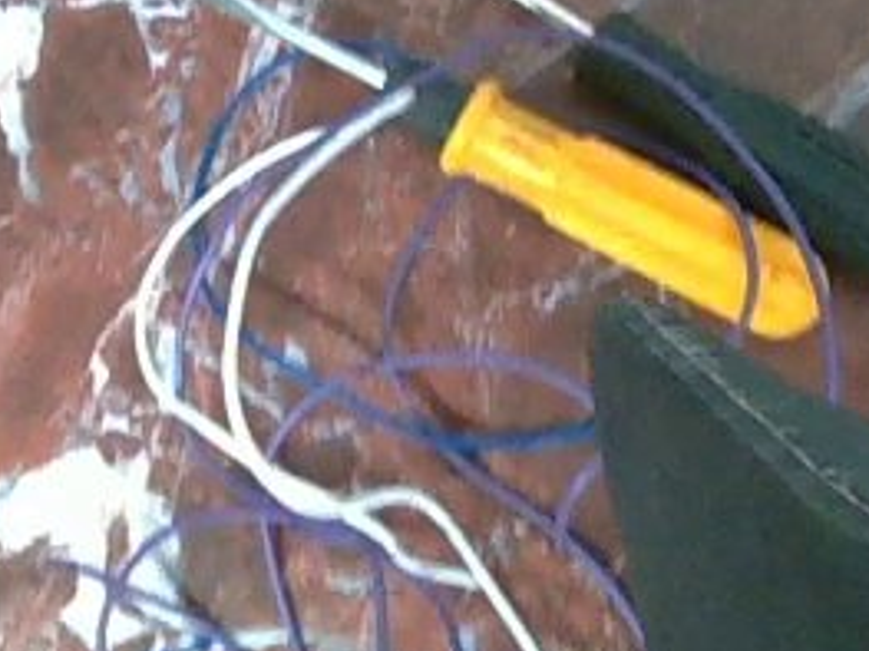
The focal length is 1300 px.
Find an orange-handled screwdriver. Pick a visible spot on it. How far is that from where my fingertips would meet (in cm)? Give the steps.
Where the fingertips would meet: at (236, 313), depth ≈ 14.9 cm
Orange-handled screwdriver: at (626, 213), depth ≈ 23.4 cm
Ahead = object depth − fingertip depth = 23.4 − 14.9 = 8.5 cm
Right of the fingertips ≈ 6.7 cm
Down from the fingertips ≈ -0.8 cm
Total distance = √(ahead² + right² + down²) = √(8.5² + 6.7² + (-0.8)²) = 10.9 cm
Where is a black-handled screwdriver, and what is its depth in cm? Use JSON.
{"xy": [758, 150], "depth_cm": 23.4}
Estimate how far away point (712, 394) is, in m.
0.106
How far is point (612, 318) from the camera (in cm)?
14.1
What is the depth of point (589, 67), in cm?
24.4
